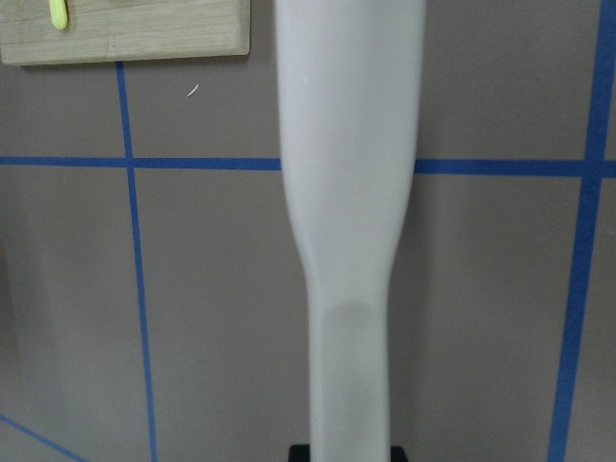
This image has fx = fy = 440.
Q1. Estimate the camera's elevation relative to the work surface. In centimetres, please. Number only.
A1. 30.3

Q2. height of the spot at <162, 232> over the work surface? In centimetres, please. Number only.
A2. 0.0

